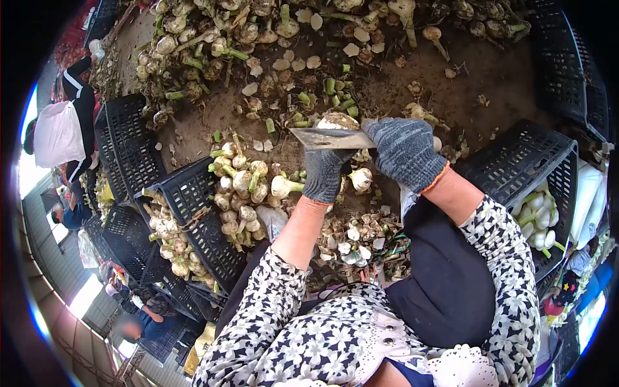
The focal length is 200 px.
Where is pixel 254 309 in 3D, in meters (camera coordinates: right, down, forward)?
(-0.091, 0.153, 0.221)

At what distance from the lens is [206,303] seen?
0.881m

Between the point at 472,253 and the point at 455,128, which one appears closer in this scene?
the point at 472,253

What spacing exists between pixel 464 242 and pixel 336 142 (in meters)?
0.220

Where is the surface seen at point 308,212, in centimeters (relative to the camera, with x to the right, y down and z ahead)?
(-2.1, 2.4, 27.8)

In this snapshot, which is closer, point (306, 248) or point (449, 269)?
point (449, 269)

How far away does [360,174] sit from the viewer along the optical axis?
0.457 meters

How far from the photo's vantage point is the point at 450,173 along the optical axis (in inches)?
8.23

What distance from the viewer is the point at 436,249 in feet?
0.786

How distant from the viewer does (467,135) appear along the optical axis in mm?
401

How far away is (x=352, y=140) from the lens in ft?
0.726

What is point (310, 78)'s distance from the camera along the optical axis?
403 mm

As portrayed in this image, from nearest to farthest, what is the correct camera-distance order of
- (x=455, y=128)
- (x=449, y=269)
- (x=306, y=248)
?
(x=449, y=269) → (x=306, y=248) → (x=455, y=128)

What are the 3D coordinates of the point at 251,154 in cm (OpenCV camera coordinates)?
(-21.0, -12.0, 55.0)

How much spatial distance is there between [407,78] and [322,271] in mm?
687

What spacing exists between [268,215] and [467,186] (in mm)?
523

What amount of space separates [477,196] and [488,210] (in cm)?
2.4

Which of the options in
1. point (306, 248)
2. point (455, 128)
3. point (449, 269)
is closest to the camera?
point (449, 269)

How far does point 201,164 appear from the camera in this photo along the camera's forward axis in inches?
20.75

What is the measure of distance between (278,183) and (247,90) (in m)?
0.273

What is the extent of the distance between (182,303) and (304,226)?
1.595 metres

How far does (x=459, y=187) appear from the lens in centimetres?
20.0
